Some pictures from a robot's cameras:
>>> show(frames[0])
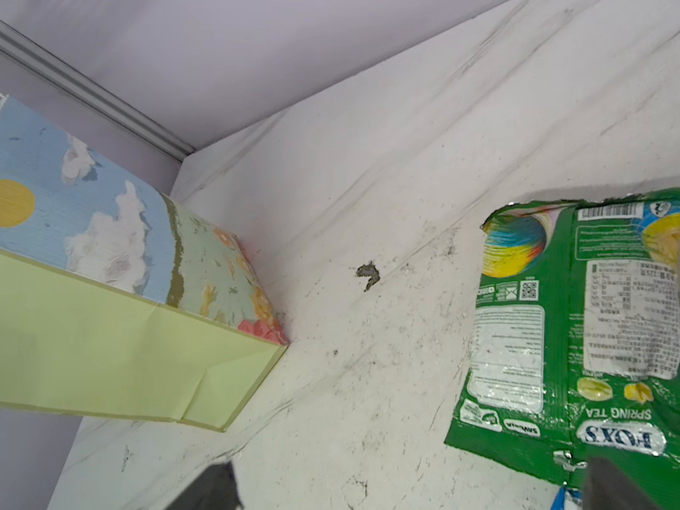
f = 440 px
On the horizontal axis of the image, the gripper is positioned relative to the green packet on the left.
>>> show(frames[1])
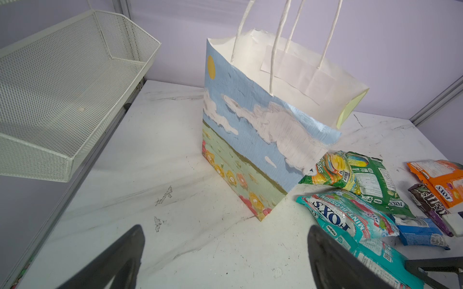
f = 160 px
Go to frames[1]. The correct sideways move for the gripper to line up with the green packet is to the right.
